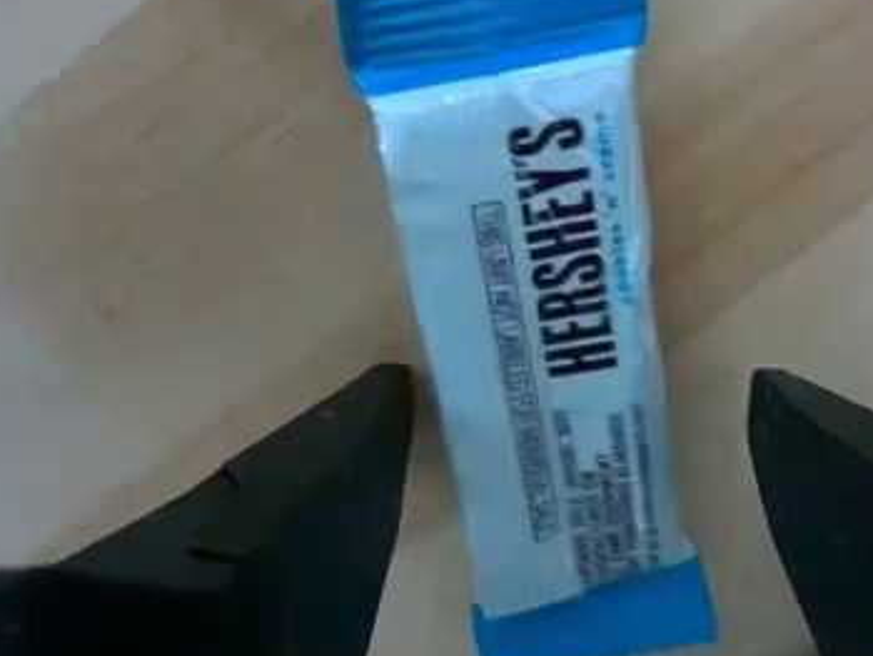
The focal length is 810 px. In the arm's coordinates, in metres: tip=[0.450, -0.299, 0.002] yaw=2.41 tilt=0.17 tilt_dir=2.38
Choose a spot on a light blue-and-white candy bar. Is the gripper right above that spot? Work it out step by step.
Light blue-and-white candy bar: at (537, 280)
Going straight down, the gripper lands at: (580, 402)
Error right in the image ~ -0.008 m
Error up in the image ~ 0.022 m
Image right, in the arm's axes = (cos(yaw), sin(yaw)) = (cos(2.41), sin(2.41)) = (-0.744, 0.668)
Image up, in the arm's axes = (-sin(yaw), cos(yaw)) = (-0.668, -0.744)
Move = error right * image right + error up * image up = -0.008 * (-0.744, 0.668) + 0.022 * (-0.668, -0.744) = (-0.009, -0.022) m
Goal = tip + move = (0.450, -0.299) + (-0.009, -0.022) = (0.441, -0.321) m
Length of the move = sqrt((-0.009)**2 + (-0.022)**2) = 0.024 m
Lined up (within 0.02 m)? 0.024 >= 0.02, so no
